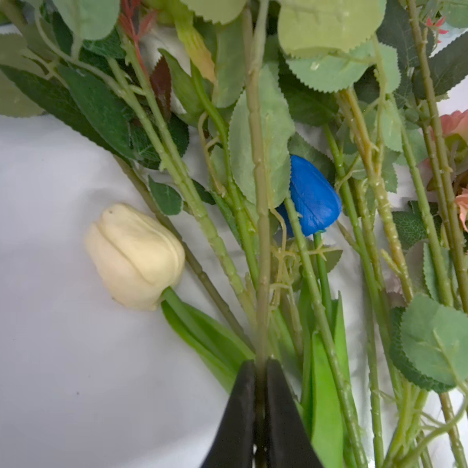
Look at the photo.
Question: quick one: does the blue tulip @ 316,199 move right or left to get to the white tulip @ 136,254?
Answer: left

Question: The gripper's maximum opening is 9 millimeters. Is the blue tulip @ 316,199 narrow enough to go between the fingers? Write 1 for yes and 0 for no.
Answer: 0

